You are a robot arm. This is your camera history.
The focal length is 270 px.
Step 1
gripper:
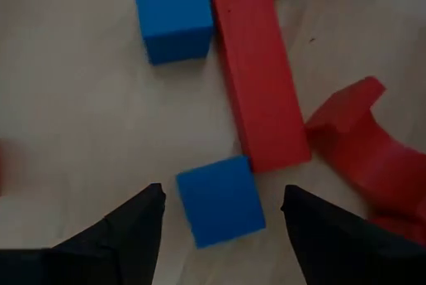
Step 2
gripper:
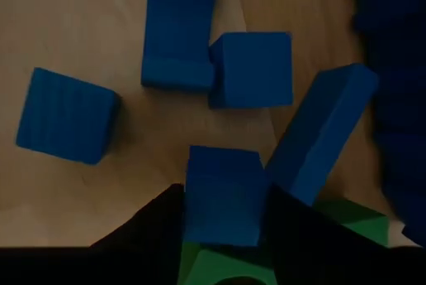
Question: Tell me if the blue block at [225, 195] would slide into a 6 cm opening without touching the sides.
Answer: yep

